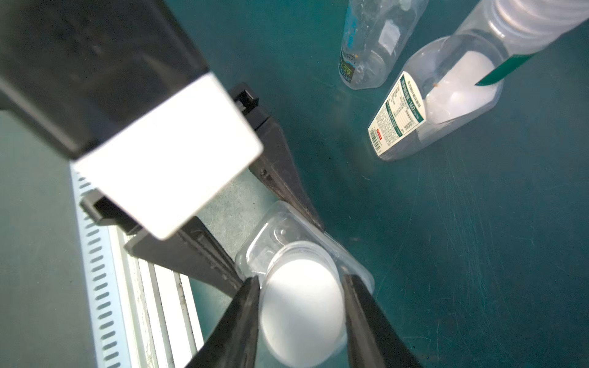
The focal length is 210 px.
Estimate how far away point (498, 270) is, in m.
0.246
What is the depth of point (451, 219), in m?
0.259
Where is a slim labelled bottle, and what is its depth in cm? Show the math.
Pixel: (448, 85)
Edge pixels: (449, 36), (498, 97)
Size in pixels = √((498 − 449)² + (97 − 36)²) = 78 px
Physical size ≈ 5.4 cm
Distance = focal length × physical size / size in pixels = 210 × 5.4 / 78 = 14.5 cm
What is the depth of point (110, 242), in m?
0.279
